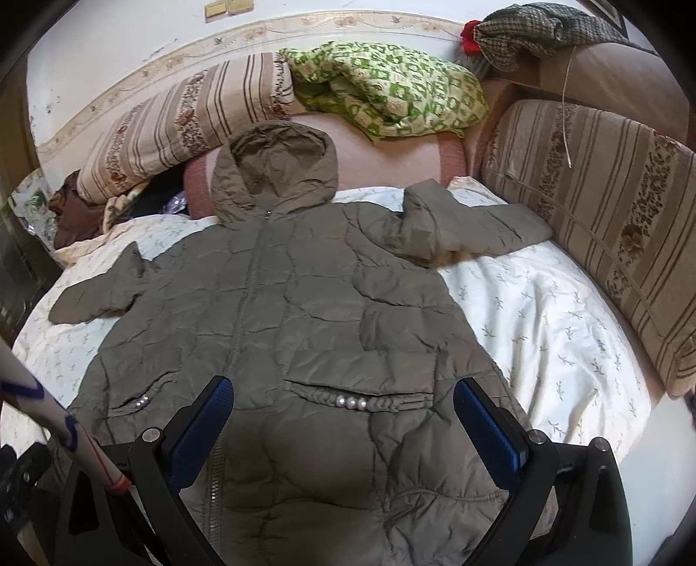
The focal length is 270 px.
farther from lens, the spot at pixel x=196, y=203 or the spot at pixel x=198, y=331: The spot at pixel x=196, y=203
green patterned blanket visible: Yes
pixel of the white printed quilt: x=544, y=314
depth offset the spot at pixel x=134, y=227 relative to the striped pillow seen at x=183, y=122: 10.5cm
pixel of the olive quilted hooded jacket: x=296, y=314
